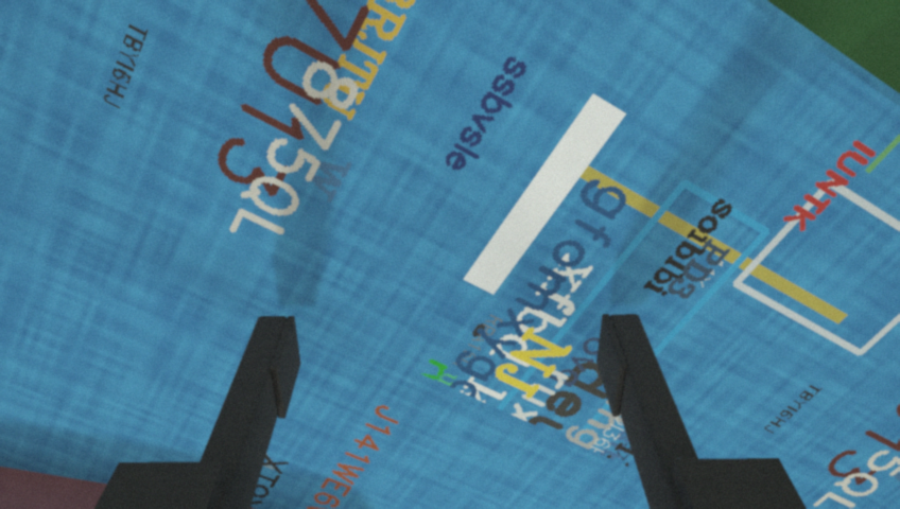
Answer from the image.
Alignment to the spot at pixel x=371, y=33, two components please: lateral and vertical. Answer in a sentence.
You'd go 1.4 cm left and 6.5 cm up.
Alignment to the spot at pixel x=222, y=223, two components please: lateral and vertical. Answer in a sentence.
You'd go 4.9 cm left and 2.5 cm up.
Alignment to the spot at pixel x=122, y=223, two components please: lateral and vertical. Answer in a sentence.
You'd go 7.0 cm left and 2.5 cm up.
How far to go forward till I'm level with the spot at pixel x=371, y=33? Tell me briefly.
Around 0.8 cm forward.
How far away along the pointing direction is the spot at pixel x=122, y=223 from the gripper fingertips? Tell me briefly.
0.8 cm forward.
